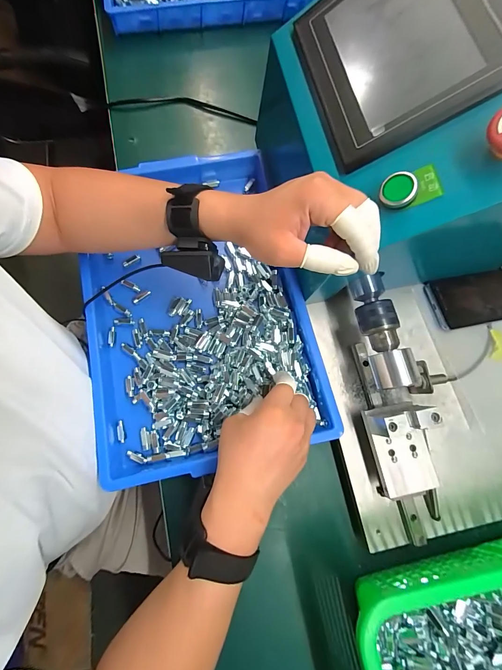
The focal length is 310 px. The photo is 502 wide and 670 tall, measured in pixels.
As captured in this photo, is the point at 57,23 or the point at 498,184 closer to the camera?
the point at 498,184

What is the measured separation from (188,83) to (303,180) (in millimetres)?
483

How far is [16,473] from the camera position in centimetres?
22.7

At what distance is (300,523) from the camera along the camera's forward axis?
0.402 m

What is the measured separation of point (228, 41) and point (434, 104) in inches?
20.93

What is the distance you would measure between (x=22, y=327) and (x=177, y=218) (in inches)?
6.93

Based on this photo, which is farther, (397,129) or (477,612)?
(477,612)

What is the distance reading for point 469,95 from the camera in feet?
0.837

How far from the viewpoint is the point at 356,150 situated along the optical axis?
0.294 meters

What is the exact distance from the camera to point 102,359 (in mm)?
393

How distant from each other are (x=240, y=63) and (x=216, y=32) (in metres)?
0.078

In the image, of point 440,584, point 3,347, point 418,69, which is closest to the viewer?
point 3,347

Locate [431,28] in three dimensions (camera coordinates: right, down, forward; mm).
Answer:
(154, -266, 267)

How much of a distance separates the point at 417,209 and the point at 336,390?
230mm

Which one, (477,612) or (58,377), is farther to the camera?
(477,612)

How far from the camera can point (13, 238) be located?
27.6 cm

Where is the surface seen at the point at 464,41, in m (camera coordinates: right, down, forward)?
(0.171, -0.239, 0.253)

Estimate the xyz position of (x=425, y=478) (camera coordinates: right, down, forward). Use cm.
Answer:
(19.1, 16.0, 37.3)

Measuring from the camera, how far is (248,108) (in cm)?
56.3

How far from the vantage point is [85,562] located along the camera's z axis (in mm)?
467

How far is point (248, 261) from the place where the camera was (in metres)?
0.450

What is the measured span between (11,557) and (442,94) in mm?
488

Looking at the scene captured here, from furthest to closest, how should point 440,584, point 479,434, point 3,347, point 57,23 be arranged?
1. point 57,23
2. point 479,434
3. point 440,584
4. point 3,347
